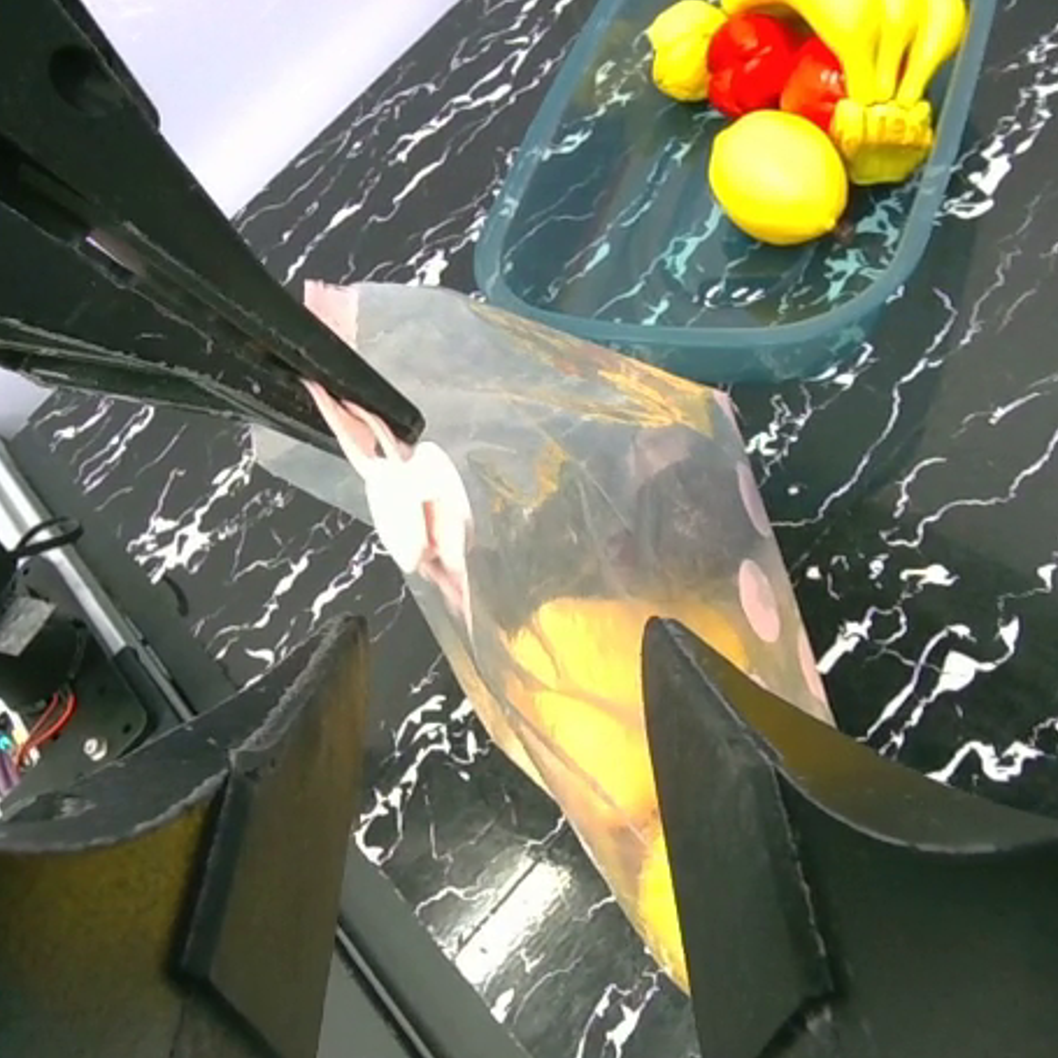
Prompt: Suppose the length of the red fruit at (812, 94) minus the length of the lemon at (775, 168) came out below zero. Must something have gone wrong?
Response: No

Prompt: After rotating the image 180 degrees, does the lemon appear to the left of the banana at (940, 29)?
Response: No

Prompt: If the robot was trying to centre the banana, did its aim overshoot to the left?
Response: Yes

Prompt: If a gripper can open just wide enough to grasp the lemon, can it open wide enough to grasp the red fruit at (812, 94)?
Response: Yes

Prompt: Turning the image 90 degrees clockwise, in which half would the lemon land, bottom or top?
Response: Bottom

